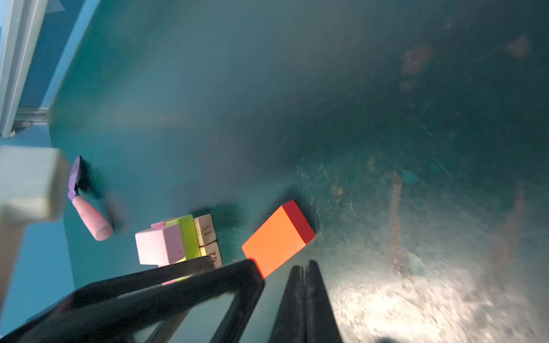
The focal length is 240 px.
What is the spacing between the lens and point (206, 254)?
0.243 metres

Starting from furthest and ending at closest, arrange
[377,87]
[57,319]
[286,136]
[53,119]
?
[53,119]
[286,136]
[377,87]
[57,319]

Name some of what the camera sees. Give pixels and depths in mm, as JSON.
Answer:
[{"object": "red block", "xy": [272, 240], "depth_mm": 181}]

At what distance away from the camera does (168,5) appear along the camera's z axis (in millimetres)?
254

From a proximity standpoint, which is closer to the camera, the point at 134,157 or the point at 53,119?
the point at 134,157

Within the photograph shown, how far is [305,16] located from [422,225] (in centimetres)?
14.2

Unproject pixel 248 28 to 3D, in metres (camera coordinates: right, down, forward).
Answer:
(-0.021, -0.109, 0.185)

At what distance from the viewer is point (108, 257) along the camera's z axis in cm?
47.3

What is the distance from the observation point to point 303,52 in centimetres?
15.6

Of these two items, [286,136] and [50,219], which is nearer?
[50,219]

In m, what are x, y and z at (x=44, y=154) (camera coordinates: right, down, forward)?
(-0.109, -0.008, 0.125)

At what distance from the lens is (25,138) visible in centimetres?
65.9

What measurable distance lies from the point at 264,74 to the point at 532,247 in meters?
0.178

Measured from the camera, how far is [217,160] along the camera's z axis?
0.235 metres

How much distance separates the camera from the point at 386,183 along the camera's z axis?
13.4 centimetres

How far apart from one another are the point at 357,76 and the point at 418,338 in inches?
5.70

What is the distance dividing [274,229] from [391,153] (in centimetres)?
9.4

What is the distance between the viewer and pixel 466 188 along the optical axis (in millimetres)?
110
